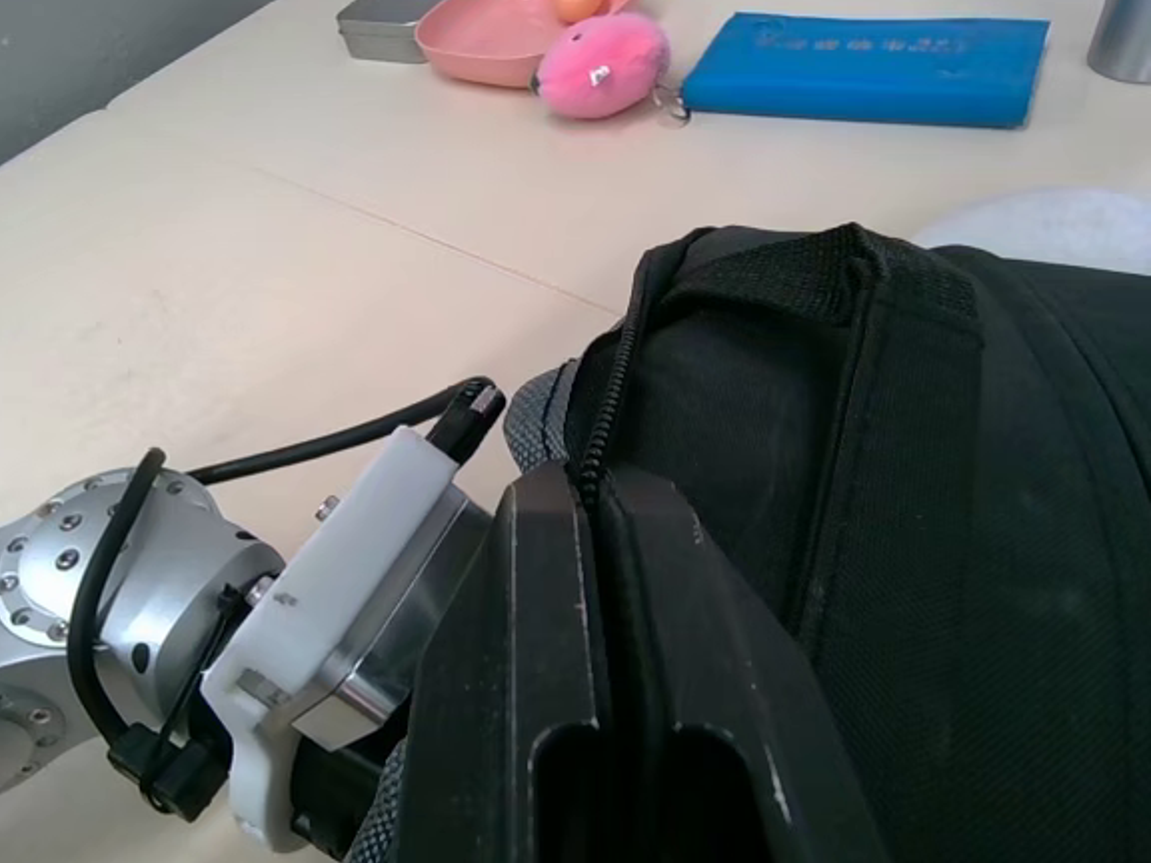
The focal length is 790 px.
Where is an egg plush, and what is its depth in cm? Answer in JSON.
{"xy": [606, 62], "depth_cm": 43.7}
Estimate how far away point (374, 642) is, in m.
0.137
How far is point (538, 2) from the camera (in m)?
0.545
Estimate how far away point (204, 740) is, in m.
0.179
